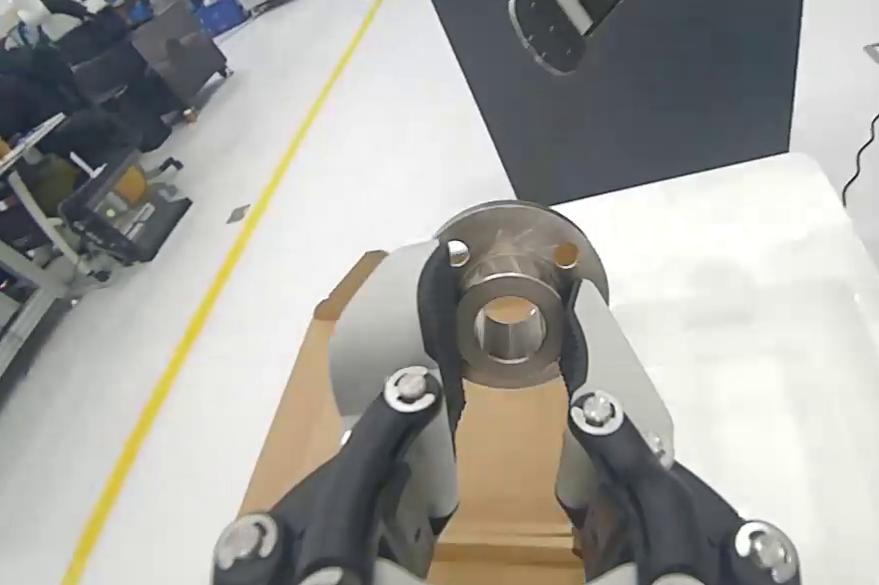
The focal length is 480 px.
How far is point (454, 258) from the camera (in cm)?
12.4
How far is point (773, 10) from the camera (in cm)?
95.7
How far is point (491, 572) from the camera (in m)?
0.418
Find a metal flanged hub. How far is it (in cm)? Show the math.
Pixel: (517, 256)
Edge pixels: (510, 201), (545, 382)
Span in pixels = sqrt((545 - 510)^2 + (382 - 201)^2) = 184 px
Real span ≈ 5.0 cm
Depth = focal length * real span / span in pixels = 480 * 5.0 / 184 = 13.0 cm
